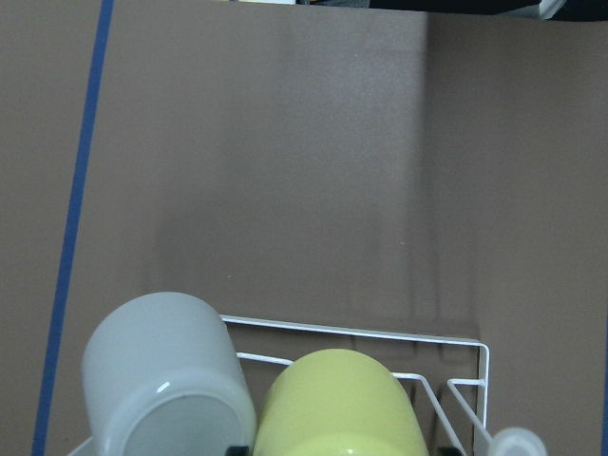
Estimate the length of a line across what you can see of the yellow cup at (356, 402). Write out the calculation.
Real size ~ 5.9 cm
Endpoints: (265, 402), (409, 402)
Size in the image = 409 - 265 = 144 px
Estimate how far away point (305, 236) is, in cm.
32.3
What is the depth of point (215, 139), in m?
0.333
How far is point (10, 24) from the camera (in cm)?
35.2
